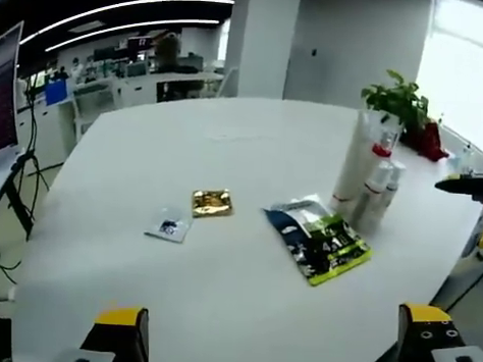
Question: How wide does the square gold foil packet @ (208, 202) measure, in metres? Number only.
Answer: 0.065

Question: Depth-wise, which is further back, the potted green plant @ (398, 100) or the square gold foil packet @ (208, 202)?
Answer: potted green plant

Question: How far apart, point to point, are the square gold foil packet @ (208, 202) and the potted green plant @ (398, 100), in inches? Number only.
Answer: 38.1

